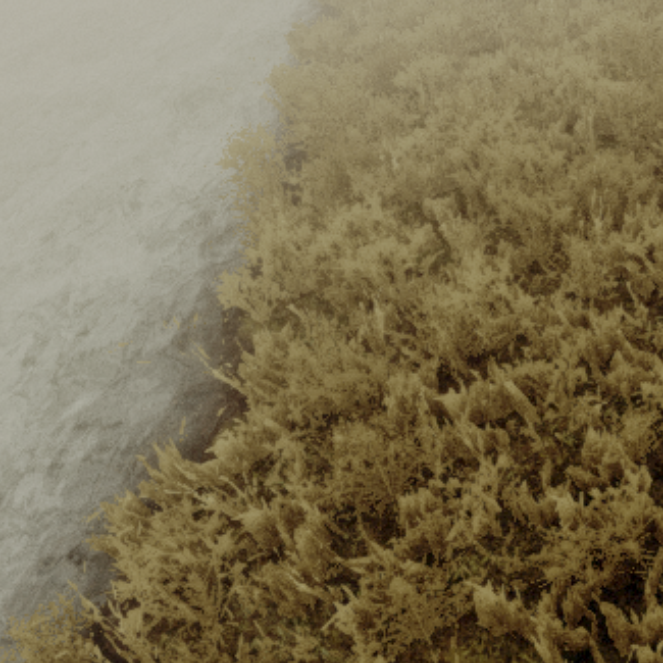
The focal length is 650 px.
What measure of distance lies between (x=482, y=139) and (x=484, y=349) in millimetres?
2132

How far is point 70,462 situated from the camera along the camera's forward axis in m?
5.18

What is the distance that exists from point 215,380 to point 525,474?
2437 millimetres

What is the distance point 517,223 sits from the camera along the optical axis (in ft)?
14.1

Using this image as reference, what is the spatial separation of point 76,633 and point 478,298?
279 cm

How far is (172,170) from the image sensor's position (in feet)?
26.7

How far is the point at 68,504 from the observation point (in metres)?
4.86

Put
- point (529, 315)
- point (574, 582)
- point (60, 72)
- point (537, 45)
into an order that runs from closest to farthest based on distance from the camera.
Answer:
1. point (574, 582)
2. point (529, 315)
3. point (537, 45)
4. point (60, 72)

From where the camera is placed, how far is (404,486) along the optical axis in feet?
12.1

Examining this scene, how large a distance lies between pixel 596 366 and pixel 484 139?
258 cm

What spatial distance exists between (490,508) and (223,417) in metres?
2.14

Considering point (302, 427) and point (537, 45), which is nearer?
point (302, 427)

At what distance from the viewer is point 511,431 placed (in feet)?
12.3

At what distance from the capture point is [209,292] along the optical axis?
232 inches

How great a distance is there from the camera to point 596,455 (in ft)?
10.9

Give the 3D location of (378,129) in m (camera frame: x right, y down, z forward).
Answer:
(0.49, -2.07, 6.43)

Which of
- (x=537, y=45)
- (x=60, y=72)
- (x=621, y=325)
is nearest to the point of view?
(x=621, y=325)

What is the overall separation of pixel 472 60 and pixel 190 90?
499cm

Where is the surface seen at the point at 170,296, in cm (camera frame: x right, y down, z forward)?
(-138, -36, 616)

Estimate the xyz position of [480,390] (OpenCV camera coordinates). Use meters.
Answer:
(0.88, 0.33, 3.79)

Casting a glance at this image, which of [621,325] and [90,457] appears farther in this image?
[90,457]

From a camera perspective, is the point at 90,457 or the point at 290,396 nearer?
the point at 290,396

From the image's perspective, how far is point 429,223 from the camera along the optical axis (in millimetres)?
5168
